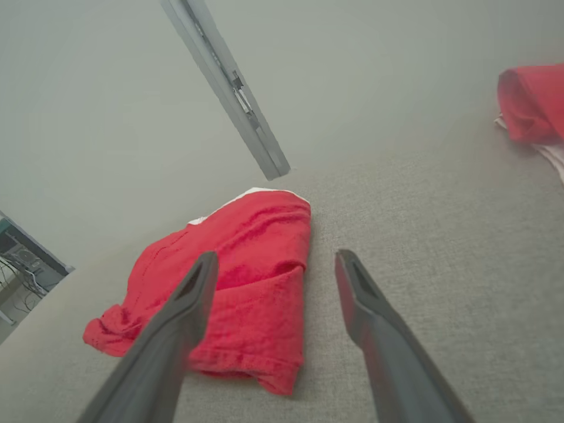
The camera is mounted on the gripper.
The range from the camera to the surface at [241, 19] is 23.6 in.
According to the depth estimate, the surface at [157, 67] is 26.3 in from the camera.
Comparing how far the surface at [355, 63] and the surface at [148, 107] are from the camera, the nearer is the surface at [355, 63].
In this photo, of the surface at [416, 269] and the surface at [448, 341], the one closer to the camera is the surface at [448, 341].
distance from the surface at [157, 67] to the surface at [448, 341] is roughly 29.5 in
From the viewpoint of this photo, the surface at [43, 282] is 52.7 in away.
